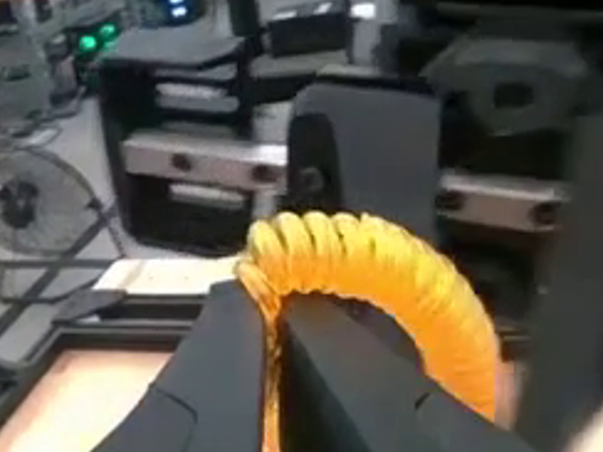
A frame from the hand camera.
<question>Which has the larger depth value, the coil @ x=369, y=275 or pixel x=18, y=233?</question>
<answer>Pixel x=18, y=233</answer>
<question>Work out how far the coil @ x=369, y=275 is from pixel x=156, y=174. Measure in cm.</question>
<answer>9.5 cm</answer>
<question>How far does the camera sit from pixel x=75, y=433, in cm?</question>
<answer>64.6 cm</answer>
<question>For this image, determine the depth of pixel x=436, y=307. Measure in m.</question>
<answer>0.109 m</answer>
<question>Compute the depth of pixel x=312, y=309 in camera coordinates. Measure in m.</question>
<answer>0.098 m</answer>
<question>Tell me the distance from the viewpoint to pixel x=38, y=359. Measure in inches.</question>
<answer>28.4 in</answer>
